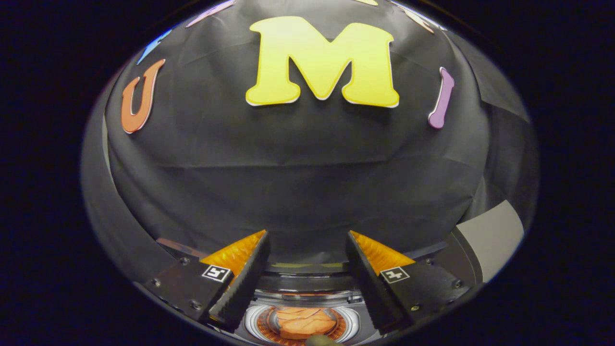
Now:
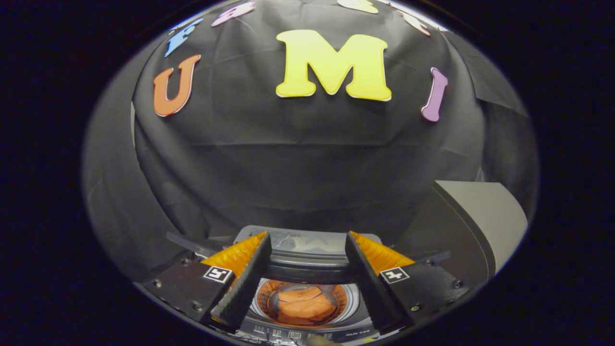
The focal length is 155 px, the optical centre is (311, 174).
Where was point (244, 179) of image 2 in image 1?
[221, 203]
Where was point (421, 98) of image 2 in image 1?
[429, 103]
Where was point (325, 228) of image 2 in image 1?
[317, 246]
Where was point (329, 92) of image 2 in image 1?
[319, 97]
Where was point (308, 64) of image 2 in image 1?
[290, 59]
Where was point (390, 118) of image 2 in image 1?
[395, 129]
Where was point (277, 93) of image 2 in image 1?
[248, 100]
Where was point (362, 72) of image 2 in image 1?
[363, 69]
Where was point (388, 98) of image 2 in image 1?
[395, 103]
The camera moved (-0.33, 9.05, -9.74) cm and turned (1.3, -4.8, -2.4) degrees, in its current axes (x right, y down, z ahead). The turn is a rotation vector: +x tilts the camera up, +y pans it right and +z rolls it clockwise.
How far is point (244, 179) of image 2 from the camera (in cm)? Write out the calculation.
Same point in image 1: (221, 203)
Lens distortion: too large to triangulate
Depth by eye ~ 56.2 cm
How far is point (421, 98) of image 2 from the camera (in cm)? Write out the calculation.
Same point in image 1: (429, 103)
Lens distortion: too large to triangulate
Depth by eye ~ 39.0 cm
